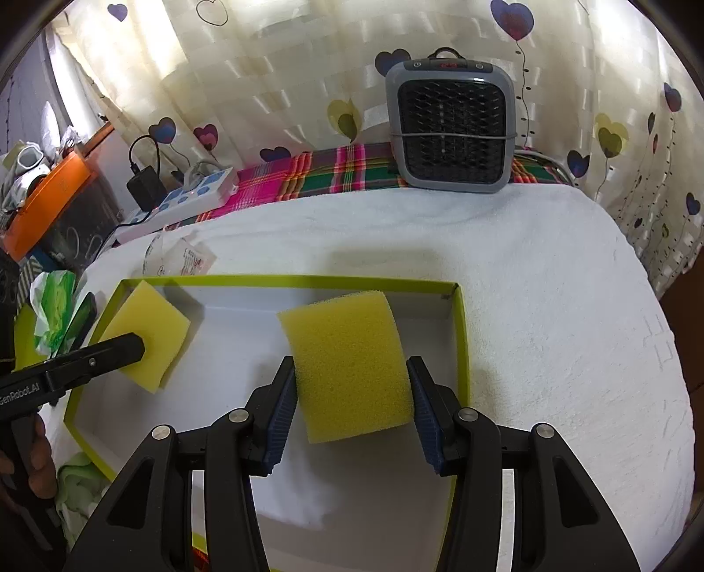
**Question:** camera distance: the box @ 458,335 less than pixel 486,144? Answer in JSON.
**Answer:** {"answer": true}

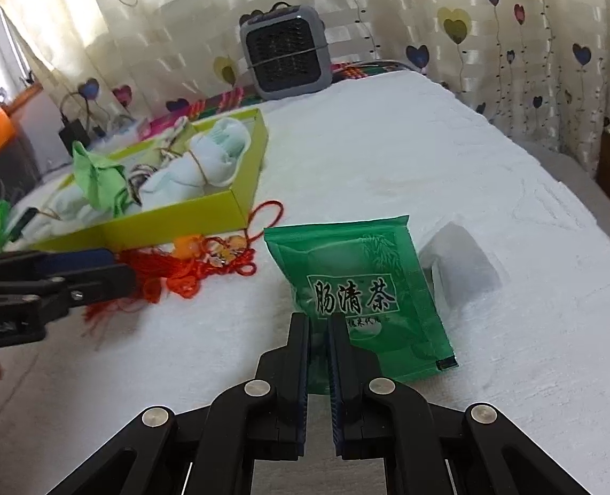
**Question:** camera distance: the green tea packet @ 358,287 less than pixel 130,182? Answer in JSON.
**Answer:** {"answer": true}

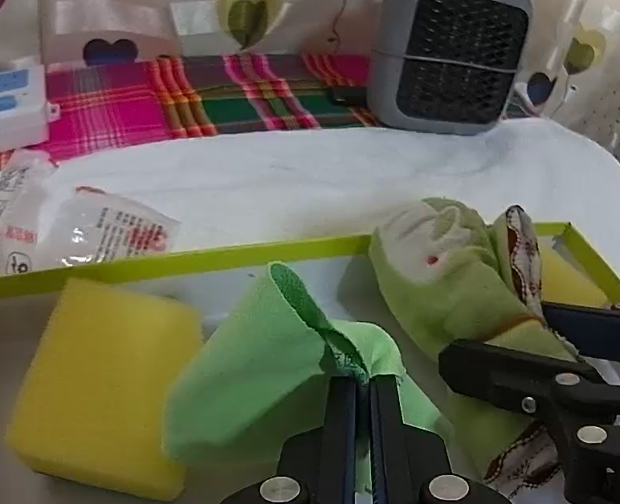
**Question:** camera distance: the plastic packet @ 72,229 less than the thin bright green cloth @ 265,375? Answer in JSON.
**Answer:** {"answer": false}

